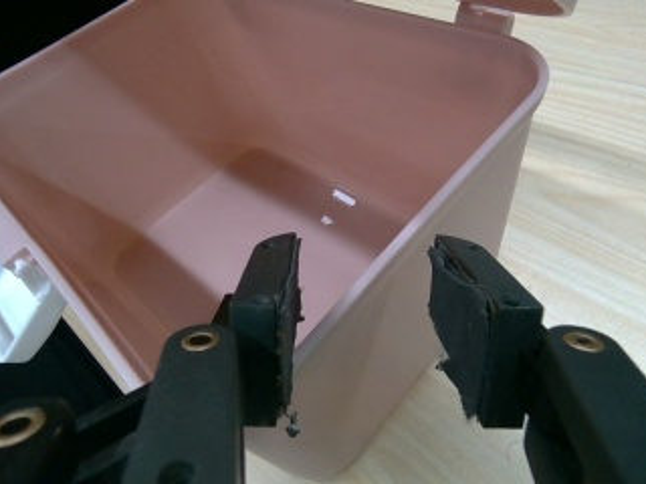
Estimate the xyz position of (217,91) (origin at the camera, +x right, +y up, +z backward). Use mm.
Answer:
(-70, 99, -290)

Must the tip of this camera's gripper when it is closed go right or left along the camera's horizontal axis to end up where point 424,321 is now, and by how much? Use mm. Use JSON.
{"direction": "right", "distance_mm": 28}

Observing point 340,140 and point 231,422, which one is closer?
point 231,422

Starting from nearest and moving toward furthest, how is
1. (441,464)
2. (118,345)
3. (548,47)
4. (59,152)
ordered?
(118,345), (441,464), (59,152), (548,47)

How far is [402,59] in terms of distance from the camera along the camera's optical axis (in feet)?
0.608

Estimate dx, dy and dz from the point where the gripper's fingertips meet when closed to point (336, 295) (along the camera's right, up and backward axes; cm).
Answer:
(-0.3, -2.3, -13.3)

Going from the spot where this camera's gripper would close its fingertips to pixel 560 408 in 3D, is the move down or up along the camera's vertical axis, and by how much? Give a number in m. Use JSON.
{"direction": "down", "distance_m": 0.017}

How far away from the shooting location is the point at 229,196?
309 millimetres

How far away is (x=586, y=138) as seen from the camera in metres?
0.284

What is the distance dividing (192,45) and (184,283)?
5.69 inches

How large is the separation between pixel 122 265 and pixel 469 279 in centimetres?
26.1

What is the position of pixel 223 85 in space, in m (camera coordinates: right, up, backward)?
(-0.066, 0.103, -0.289)

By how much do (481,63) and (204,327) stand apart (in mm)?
142

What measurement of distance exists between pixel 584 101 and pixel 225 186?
0.261 m

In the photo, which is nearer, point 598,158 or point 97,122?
point 97,122

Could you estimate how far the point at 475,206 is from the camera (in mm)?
130

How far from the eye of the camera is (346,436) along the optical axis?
0.165m

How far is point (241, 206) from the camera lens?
0.301m

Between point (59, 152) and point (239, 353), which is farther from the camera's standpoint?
point (59, 152)

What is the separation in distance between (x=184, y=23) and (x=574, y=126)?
0.845 ft

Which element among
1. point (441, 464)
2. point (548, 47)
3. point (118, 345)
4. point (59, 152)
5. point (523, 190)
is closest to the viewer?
point (118, 345)

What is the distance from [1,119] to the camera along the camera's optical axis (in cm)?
21.2

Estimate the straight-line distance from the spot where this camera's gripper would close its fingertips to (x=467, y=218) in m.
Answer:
0.041

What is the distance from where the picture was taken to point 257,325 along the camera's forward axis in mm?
72

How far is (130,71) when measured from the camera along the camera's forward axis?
24.6 centimetres

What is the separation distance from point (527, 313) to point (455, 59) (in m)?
0.129

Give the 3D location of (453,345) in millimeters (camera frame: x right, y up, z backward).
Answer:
(26, -21, -87)
